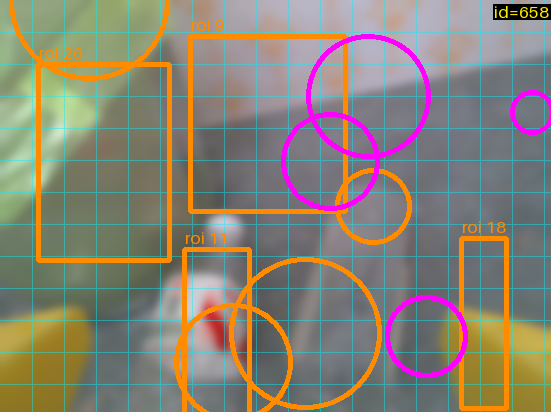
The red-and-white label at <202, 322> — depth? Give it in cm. 22.2 cm
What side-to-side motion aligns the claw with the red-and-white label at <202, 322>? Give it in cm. 3.9 cm to the left
